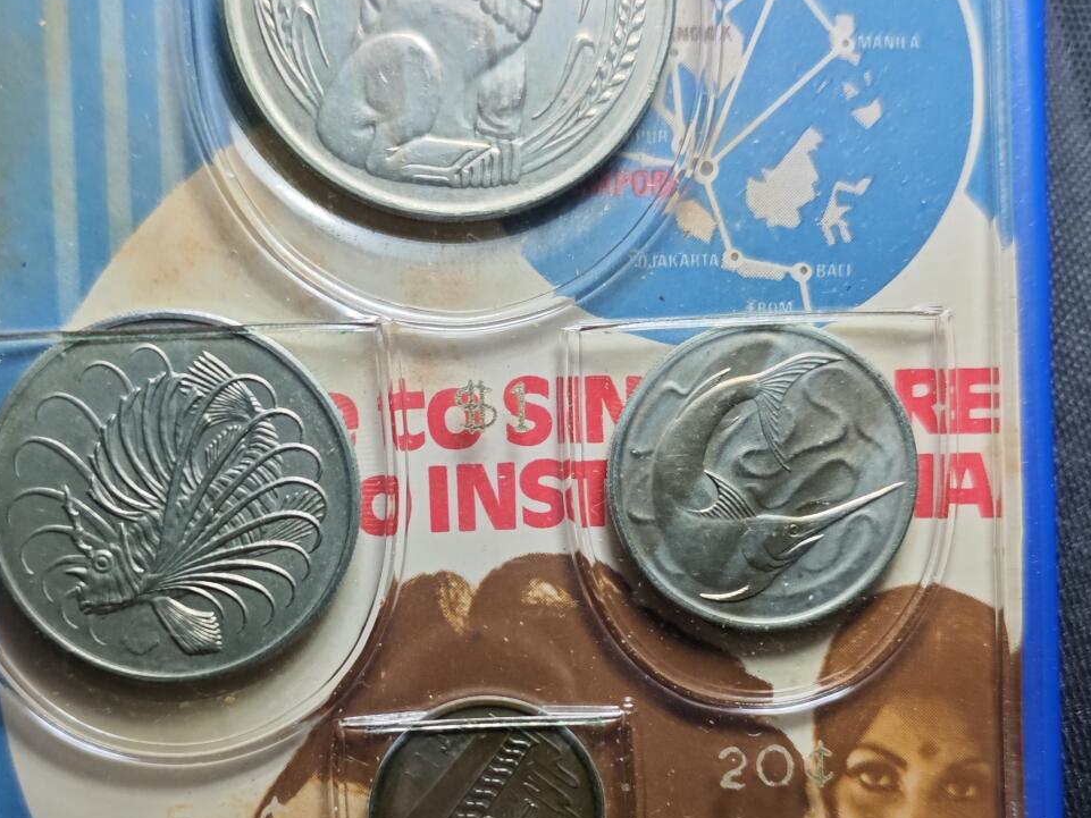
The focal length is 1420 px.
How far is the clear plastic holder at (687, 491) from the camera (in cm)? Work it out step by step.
Endpoints: (758, 319), (758, 721)
True size ~ 3.1 cm
Apparent size = 721 - 319 = 402 px
Depth = focal length * true size / apparent size = 1420 * 3.1 / 402 = 11.0 cm
